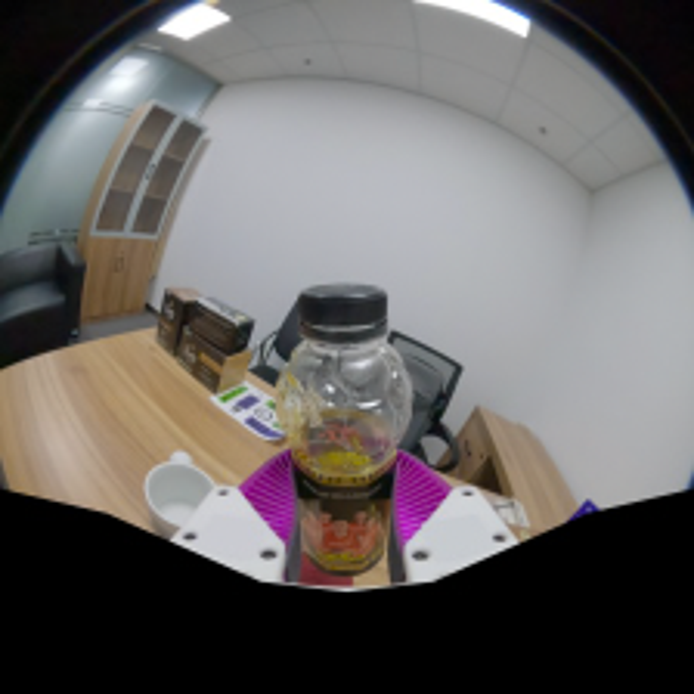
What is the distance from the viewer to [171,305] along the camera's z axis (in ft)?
1.79

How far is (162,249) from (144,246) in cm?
24.1

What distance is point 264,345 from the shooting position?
5.091 feet

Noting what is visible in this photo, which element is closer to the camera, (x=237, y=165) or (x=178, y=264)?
(x=237, y=165)

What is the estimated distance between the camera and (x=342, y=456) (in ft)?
0.31

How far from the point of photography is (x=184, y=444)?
0.37m

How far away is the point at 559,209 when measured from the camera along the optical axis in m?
1.23

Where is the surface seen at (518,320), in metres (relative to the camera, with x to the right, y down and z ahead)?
(1.057, -0.154, 1.438)

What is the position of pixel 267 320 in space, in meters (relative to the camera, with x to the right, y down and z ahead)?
(-0.563, -0.173, 1.829)

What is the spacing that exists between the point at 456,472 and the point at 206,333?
119.1 cm

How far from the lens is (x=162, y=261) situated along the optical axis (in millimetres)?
2074

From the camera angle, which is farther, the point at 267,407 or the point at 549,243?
the point at 549,243

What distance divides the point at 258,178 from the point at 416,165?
1.17 meters

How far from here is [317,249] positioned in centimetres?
166.7

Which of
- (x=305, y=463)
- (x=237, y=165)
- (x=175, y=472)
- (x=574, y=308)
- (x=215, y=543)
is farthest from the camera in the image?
(x=237, y=165)

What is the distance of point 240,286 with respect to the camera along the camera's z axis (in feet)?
6.07

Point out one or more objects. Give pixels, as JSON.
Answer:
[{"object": "wooden bench", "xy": [109, 404]}]

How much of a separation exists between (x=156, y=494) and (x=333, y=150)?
6.665ft
